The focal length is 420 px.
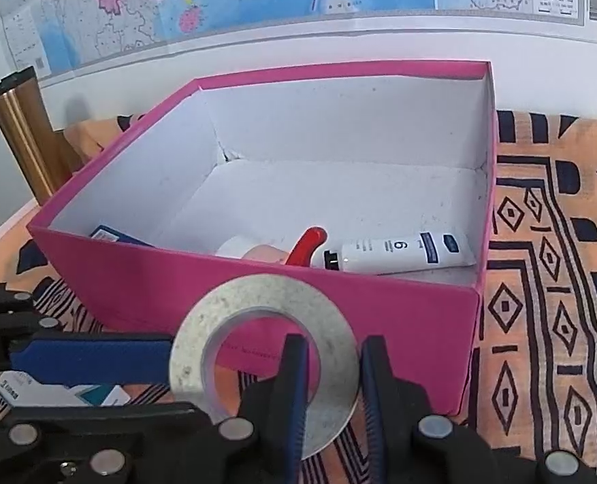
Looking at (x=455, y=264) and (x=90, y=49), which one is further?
(x=90, y=49)

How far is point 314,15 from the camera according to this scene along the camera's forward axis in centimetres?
36.4

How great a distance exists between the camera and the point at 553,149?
306 mm

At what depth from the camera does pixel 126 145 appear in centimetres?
33.8

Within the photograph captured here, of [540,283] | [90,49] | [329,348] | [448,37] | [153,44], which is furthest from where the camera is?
[90,49]

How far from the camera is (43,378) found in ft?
0.376

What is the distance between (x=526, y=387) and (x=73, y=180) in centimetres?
34.1

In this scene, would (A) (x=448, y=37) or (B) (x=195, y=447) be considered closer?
(B) (x=195, y=447)

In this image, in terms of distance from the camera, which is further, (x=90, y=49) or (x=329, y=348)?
(x=90, y=49)

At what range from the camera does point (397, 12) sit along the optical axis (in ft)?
1.074

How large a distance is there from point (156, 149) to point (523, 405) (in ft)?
1.172

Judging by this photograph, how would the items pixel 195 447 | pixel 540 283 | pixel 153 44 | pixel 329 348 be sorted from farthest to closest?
pixel 153 44 → pixel 540 283 → pixel 329 348 → pixel 195 447

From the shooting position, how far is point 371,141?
14.91 inches

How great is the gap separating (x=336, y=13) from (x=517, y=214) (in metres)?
0.246

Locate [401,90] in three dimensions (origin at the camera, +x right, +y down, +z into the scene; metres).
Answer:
(0.085, -0.129, 0.331)

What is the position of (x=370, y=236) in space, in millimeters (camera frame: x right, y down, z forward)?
(56, -5, 320)

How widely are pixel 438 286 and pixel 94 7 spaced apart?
1.913 feet

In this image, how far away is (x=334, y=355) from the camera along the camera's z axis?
0.385ft

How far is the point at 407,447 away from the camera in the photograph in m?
0.073

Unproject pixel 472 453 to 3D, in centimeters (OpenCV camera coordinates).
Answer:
(3.2, 4.0, 6.6)

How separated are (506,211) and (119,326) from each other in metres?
0.323

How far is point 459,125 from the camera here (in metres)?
0.330

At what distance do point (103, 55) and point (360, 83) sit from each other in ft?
1.330
